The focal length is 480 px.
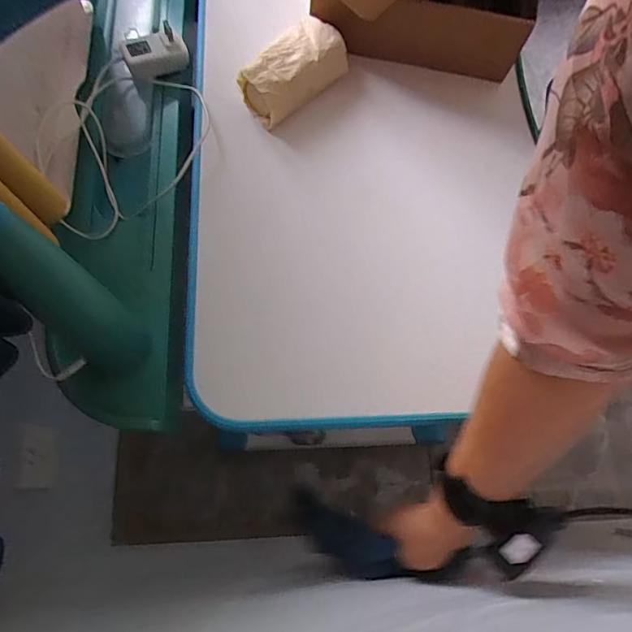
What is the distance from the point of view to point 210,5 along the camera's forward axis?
1.756 ft

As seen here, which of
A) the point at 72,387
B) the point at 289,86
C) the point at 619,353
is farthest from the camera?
the point at 289,86

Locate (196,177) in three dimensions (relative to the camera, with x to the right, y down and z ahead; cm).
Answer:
(-13.4, -15.5, 53.6)

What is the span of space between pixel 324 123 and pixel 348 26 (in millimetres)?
105

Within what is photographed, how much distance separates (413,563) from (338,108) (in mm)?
508

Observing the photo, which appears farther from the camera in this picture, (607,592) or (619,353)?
(607,592)

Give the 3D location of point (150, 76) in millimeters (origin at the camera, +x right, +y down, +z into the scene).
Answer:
(-197, -285, 568)

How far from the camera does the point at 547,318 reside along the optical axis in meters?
0.29

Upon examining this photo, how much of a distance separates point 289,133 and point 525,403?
1.288 feet

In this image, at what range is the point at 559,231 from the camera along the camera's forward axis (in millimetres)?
236

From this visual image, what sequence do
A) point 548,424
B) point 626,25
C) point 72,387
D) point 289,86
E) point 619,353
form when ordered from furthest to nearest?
point 289,86, point 72,387, point 548,424, point 619,353, point 626,25

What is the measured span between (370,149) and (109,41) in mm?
357

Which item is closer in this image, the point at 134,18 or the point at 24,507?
the point at 134,18

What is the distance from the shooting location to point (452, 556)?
1.478 feet

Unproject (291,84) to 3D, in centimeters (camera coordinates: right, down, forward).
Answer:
(-2.7, -25.2, 52.0)

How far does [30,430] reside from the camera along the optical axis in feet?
2.23

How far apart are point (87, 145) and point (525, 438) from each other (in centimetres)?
54.3

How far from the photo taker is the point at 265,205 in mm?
594

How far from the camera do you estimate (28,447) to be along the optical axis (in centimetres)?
67.6

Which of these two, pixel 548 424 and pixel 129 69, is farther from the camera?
pixel 129 69

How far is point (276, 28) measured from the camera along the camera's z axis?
61.4 centimetres

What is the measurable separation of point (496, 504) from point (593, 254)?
0.25 meters

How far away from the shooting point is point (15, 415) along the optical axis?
0.67 metres
